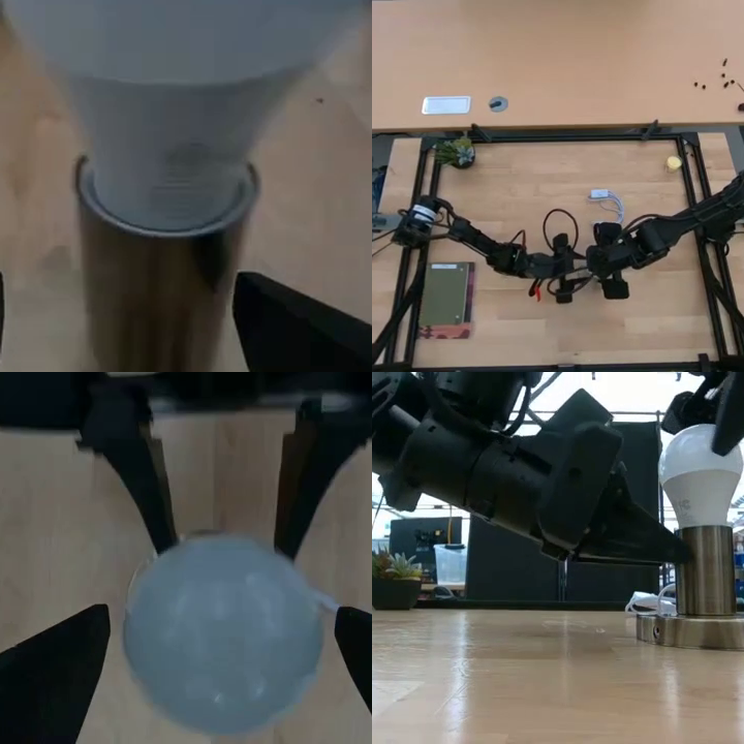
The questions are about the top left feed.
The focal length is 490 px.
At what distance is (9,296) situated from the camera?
173 millimetres

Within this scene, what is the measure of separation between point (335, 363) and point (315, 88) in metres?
0.260

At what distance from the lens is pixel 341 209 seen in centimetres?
23.2

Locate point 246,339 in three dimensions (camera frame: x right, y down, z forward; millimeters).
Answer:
(12, 31, 103)

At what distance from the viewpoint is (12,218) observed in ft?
0.675

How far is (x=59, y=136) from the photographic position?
0.257m

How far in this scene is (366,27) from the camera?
392 millimetres

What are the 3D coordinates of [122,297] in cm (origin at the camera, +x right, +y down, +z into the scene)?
(-1.6, 2.7, 11.9)

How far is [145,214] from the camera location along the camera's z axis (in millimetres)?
102

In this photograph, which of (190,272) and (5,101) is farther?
(5,101)

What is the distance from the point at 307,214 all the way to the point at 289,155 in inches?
1.69

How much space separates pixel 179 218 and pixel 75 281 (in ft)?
0.309

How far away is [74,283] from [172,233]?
0.092 meters

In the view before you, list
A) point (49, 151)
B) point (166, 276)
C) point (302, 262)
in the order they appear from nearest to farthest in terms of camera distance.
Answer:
point (166, 276), point (302, 262), point (49, 151)

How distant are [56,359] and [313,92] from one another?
226mm

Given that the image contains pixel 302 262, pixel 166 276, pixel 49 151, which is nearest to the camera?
pixel 166 276

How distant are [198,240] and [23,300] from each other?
0.097 metres

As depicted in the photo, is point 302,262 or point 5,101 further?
point 5,101

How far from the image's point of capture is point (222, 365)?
0.529ft

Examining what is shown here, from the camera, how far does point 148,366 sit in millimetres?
139

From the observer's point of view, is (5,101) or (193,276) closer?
(193,276)

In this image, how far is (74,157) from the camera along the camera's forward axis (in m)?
0.244

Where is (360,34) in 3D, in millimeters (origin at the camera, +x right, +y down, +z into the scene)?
(119, -107, 384)
